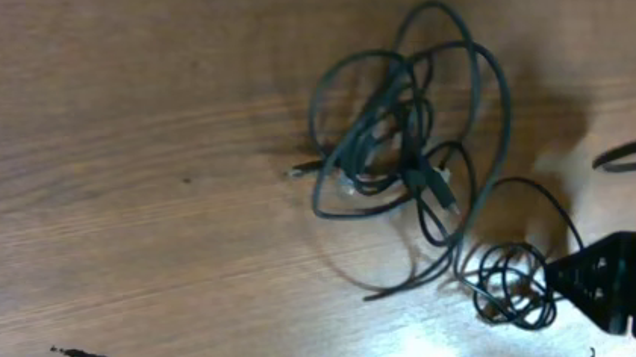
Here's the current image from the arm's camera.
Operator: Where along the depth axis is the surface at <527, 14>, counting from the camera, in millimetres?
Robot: 346 mm.
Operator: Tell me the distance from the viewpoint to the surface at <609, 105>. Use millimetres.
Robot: 381 mm.
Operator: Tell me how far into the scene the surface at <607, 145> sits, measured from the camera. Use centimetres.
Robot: 38.8 cm.
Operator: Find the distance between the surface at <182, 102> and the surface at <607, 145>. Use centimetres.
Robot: 33.1 cm.
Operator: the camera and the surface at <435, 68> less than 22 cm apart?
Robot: No.
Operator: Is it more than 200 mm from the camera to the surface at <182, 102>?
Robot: Yes.
